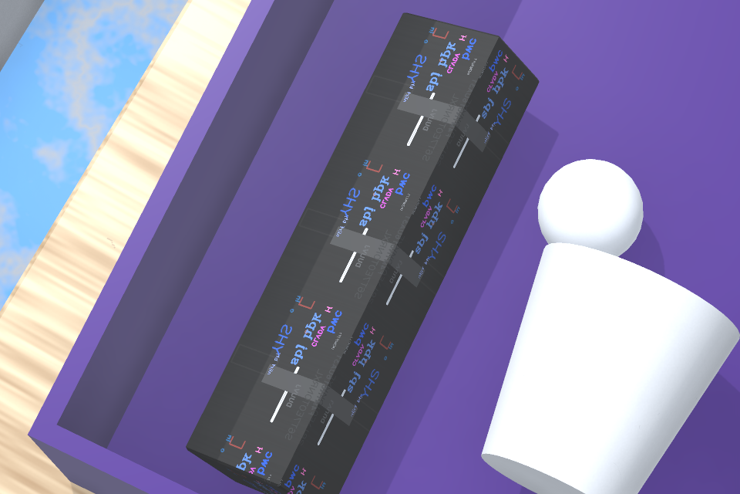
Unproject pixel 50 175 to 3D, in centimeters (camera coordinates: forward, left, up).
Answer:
(175.3, 22.0, 4.9)

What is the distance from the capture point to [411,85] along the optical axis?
95.5 cm

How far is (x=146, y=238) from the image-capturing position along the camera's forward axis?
864 mm

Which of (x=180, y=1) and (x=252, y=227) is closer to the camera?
(x=252, y=227)

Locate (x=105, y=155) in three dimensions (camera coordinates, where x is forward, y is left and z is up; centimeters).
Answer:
(99.4, 10.3, 3.6)

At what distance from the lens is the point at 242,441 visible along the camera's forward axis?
924 millimetres

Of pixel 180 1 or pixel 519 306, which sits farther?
pixel 180 1

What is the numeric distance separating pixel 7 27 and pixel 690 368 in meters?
0.919

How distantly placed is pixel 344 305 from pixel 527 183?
0.341 feet

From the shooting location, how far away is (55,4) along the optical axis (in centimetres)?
178.0

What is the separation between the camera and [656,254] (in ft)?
3.221

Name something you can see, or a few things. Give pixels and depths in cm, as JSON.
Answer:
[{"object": "cup", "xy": [601, 374], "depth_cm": 89.8}, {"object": "ball", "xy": [591, 207], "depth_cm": 94.5}]

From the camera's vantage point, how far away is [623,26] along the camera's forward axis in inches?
39.45

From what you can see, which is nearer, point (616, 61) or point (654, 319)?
point (654, 319)

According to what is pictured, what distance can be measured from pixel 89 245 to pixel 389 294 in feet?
0.425

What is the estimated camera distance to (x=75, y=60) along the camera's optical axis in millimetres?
1771

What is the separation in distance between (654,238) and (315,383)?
153 mm

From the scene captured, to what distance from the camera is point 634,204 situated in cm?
95.3
